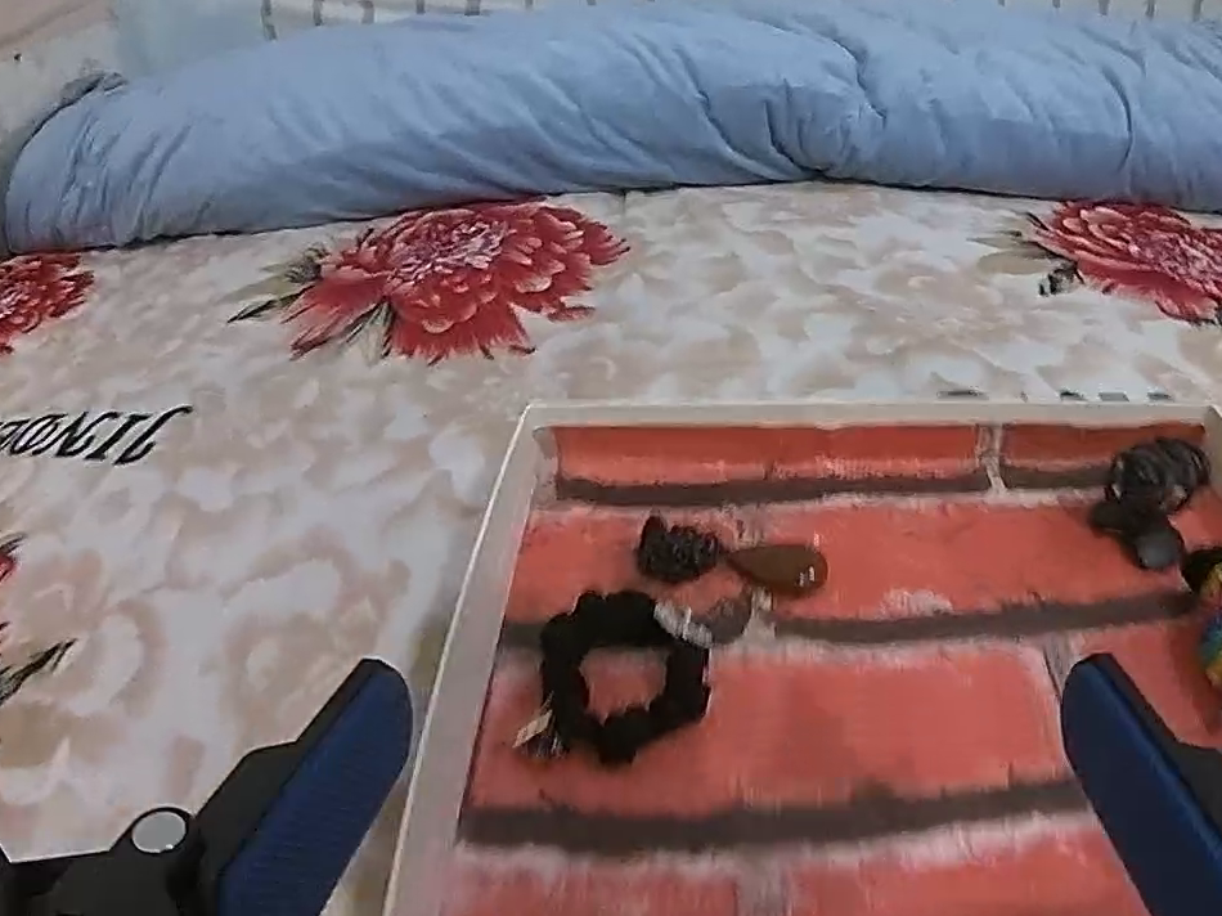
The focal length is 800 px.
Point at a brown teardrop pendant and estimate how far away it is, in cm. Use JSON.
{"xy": [785, 567], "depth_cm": 29.3}
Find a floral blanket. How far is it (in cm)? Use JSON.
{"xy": [91, 549], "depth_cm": 30.1}
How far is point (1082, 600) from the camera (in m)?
0.285
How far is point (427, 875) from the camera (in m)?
0.183
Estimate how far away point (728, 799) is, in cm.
22.3
